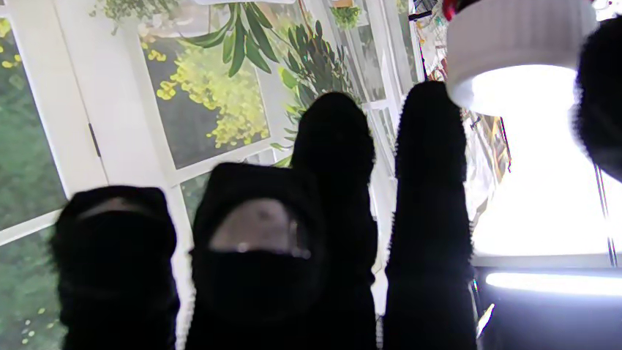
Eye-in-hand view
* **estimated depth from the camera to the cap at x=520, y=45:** 84 millimeters
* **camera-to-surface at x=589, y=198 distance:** 3081 millimeters
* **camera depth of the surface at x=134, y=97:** 475 millimeters
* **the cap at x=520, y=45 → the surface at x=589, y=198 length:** 3624 millimeters
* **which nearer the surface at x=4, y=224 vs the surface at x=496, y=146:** the surface at x=4, y=224
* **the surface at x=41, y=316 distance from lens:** 392 millimeters
